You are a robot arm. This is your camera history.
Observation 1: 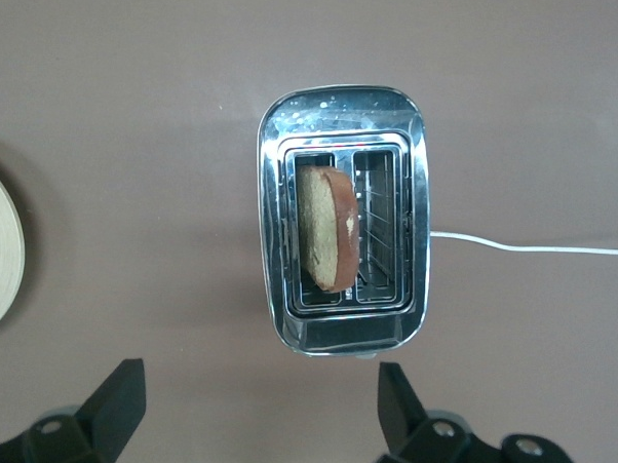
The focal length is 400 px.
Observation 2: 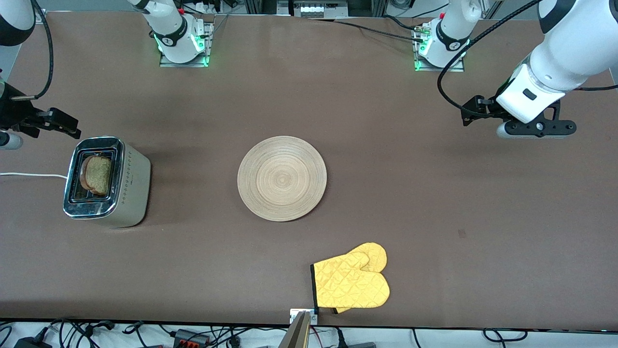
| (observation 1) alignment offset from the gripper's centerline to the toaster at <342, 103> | Right 2 inches, up 6 inches |
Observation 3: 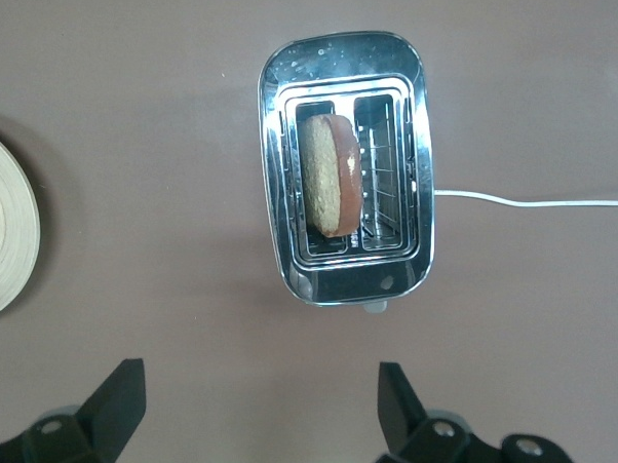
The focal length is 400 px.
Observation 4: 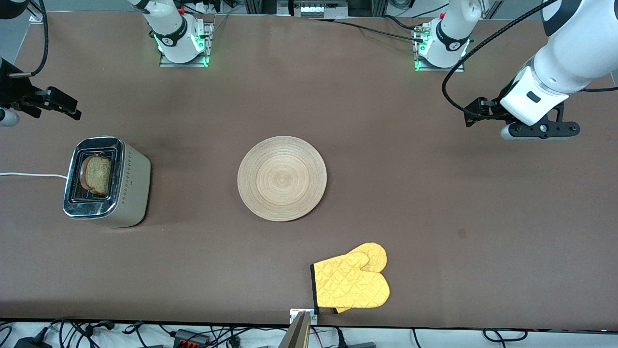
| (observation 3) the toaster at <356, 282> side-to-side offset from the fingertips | Right 3 inches |
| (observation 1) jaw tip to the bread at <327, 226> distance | 7 inches |
